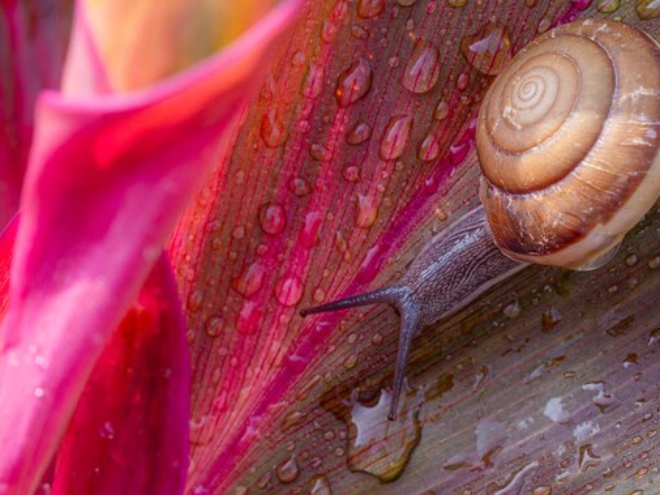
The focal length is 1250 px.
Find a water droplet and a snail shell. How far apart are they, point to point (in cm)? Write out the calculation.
Water droplet: at (381, 439), depth ≈ 10.8 cm
Snail shell: at (578, 140), depth ≈ 9.9 cm
Offset in the image plane ≈ 3.0 cm
Depth offset = 10.8 - 9.9 = 0.9 cm
Straight-line distance = √(offset in the image plane² + depth offset²) = √(3.0² + 0.9²) = 3.1 cm
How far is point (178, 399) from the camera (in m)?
0.096
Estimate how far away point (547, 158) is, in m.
0.101
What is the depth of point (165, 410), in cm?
9.6
